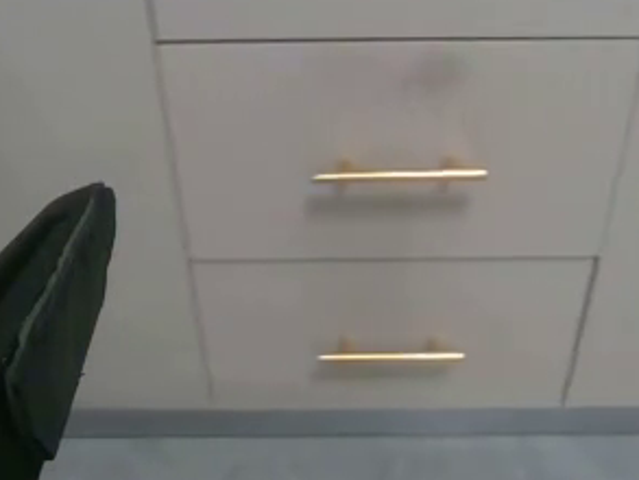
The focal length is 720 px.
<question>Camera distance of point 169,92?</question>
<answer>about 60.2 cm</answer>
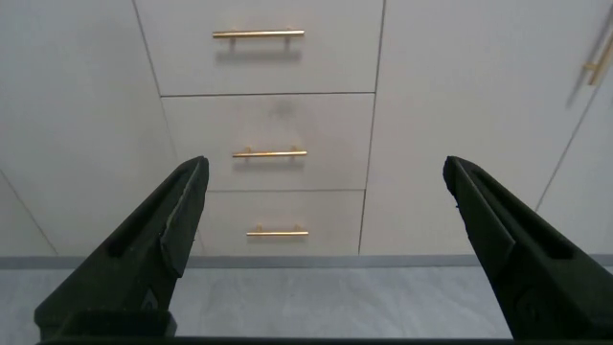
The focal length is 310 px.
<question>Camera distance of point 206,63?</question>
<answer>about 54.3 cm</answer>
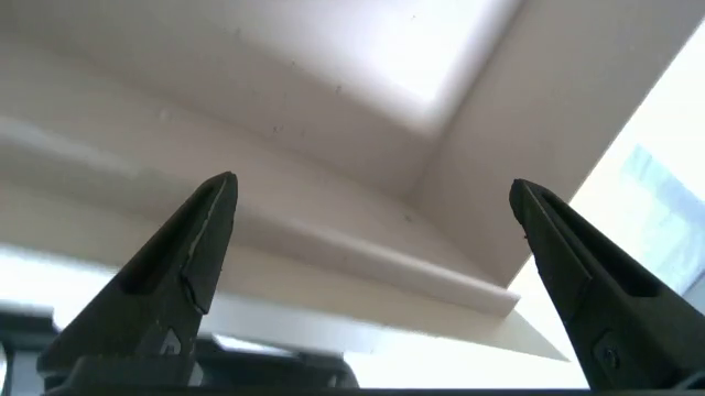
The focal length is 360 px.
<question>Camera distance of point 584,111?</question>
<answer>about 20.4 cm</answer>
